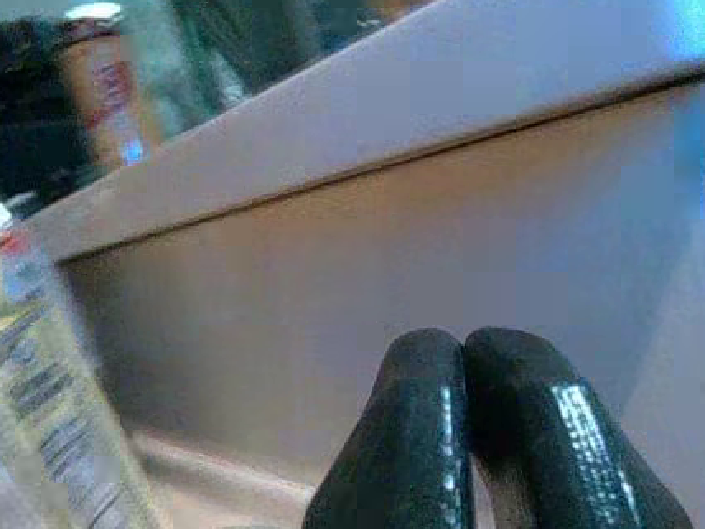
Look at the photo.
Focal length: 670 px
Say how far the surface at (618, 42) is from the surface at (578, 421). Answer in inches. Round it. About 4 inches
Which sits closer to the camera, the surface at (578, 421) or the surface at (18, 510), in this frame? The surface at (578, 421)
Find the depth of the surface at (621, 503). Answer in inches. Round it. About 2 inches
does the surface at (559, 376) exceed 4 inches in distance from the camera
(yes/no) No
If you measured from the camera, would the surface at (524, 76) or the surface at (280, 157) be closer? The surface at (524, 76)
Tell me the distance between the camera and the surface at (618, 42). Answer in inches. Round it. About 5 inches
